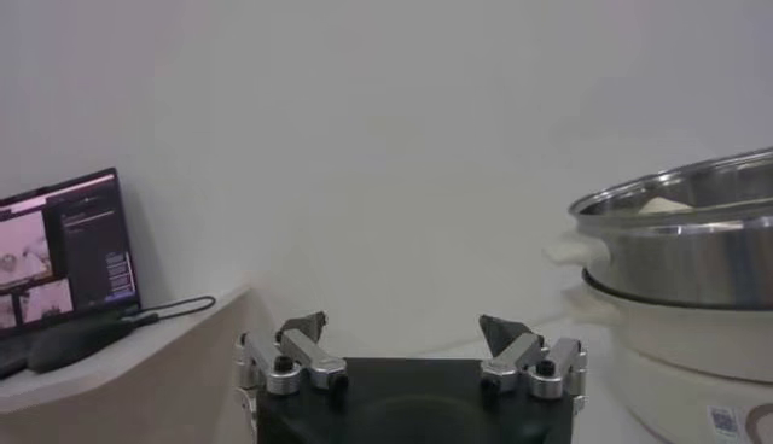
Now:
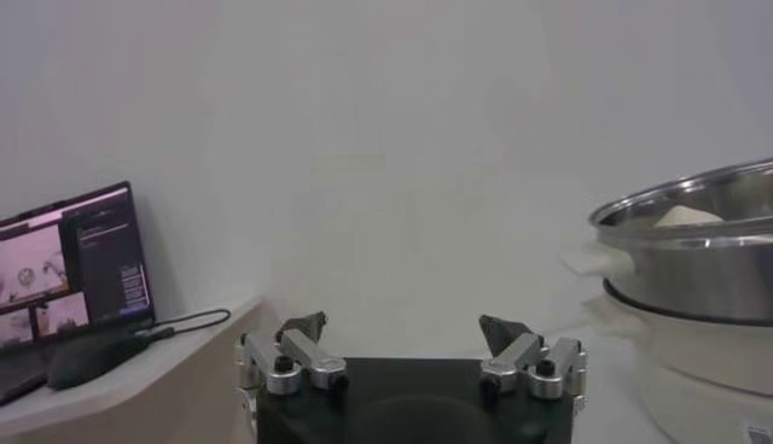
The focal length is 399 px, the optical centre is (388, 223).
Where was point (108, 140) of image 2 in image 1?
[94, 126]
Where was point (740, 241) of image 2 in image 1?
[711, 228]
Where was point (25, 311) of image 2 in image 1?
[9, 297]
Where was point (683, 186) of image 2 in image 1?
[661, 179]
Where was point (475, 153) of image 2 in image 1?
[462, 145]
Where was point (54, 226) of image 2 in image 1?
[38, 212]
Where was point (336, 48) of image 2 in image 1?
[325, 38]
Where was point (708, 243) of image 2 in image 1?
[680, 230]
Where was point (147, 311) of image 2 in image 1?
[133, 298]
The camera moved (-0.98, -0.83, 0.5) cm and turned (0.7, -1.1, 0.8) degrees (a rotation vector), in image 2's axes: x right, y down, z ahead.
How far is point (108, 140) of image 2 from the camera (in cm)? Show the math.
Match in image 1: (94, 126)
Lens distortion: small
With the camera's turn undone = (94, 126) rotated by (-0.7, 1.1, -0.8) degrees = (105, 136)
Parallax in y = 136 - 140 = -4 px, too small to triangulate
Estimated depth: about 71.6 cm
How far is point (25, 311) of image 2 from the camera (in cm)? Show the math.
Match in image 1: (9, 297)
Lens distortion: small
With the camera's turn undone = (9, 297) rotated by (-0.7, 1.1, -0.8) degrees = (24, 306)
Parallax in y = 306 - 311 = -5 px, too small to triangulate
Estimated depth: about 70.0 cm
